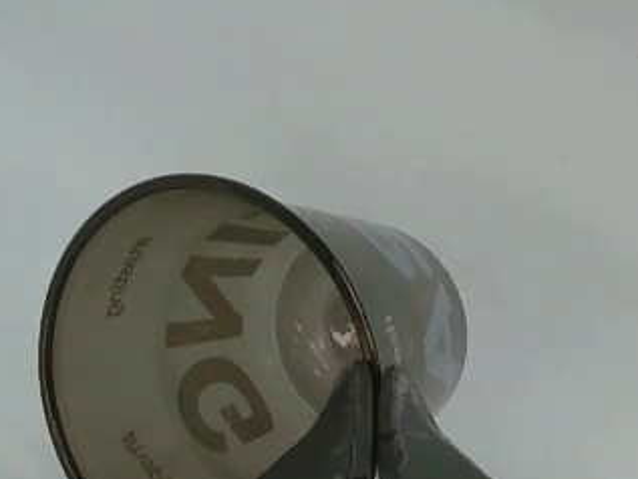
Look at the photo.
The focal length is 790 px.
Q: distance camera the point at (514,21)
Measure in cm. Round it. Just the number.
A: 46
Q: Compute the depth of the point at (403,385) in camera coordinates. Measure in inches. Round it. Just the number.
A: 5
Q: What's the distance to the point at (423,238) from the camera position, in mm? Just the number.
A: 467
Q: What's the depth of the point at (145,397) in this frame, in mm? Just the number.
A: 199
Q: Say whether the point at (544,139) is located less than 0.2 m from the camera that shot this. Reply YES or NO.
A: NO
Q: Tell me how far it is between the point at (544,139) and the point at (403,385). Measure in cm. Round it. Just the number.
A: 35
